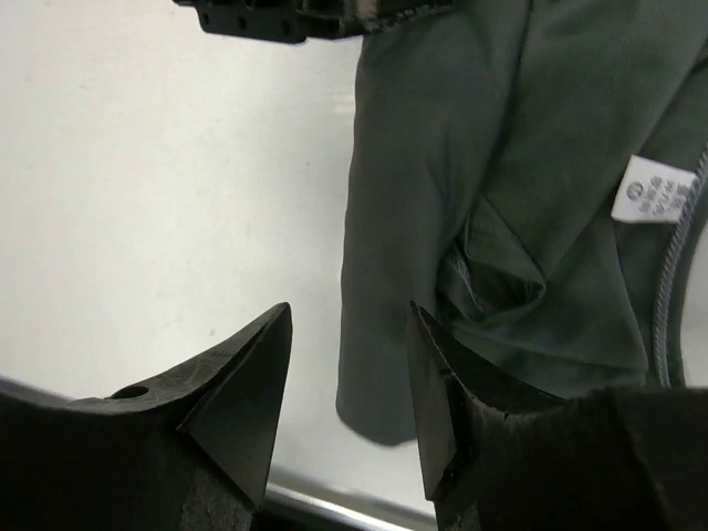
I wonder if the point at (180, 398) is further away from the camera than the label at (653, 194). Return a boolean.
false

